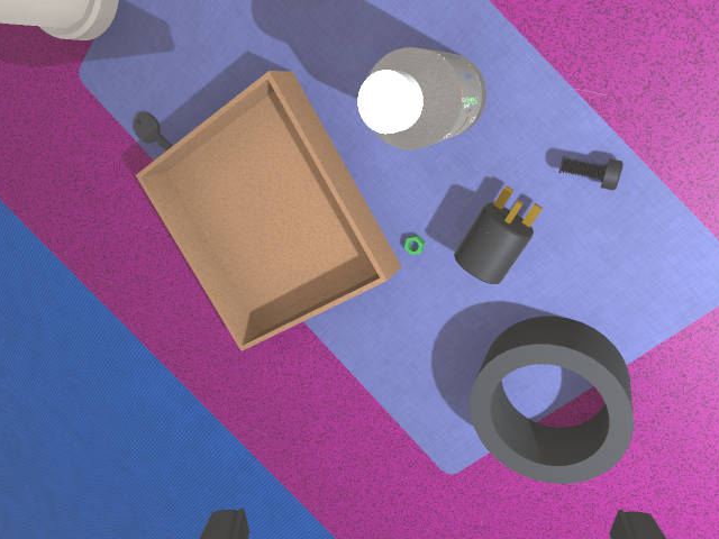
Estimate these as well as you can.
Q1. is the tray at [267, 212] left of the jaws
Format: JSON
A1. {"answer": true}

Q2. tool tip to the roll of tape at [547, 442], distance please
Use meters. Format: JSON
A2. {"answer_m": 0.31}

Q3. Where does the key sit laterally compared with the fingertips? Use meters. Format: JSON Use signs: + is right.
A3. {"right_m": -0.21}

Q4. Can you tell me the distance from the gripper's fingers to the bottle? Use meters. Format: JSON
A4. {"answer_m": 0.21}

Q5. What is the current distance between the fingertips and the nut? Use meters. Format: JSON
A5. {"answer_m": 0.30}

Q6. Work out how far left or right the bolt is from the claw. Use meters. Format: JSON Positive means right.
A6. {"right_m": 0.12}

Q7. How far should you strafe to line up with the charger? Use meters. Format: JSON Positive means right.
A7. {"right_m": 0.06}

